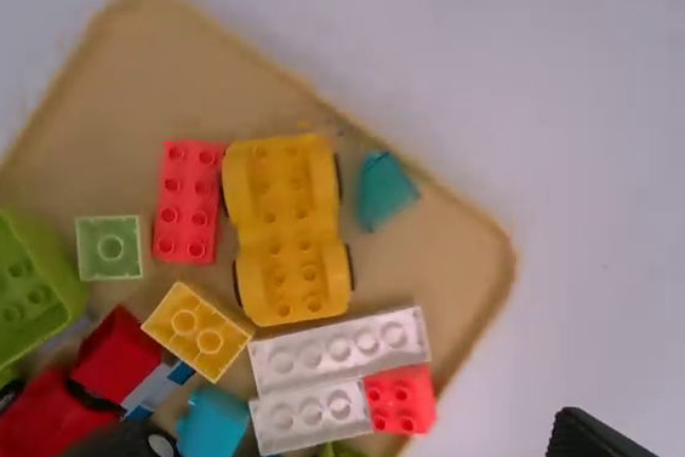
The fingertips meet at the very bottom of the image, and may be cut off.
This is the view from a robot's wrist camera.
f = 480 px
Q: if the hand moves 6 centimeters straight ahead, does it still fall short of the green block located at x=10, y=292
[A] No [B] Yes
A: B
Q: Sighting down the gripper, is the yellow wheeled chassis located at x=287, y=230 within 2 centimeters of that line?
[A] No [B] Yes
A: A
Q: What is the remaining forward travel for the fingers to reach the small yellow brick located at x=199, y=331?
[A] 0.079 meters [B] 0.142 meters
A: B
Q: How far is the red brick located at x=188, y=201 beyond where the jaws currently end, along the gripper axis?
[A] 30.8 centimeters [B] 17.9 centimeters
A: B
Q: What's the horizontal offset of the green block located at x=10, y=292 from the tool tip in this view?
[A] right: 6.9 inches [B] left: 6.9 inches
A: B
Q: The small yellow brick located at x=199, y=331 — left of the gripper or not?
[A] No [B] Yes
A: B
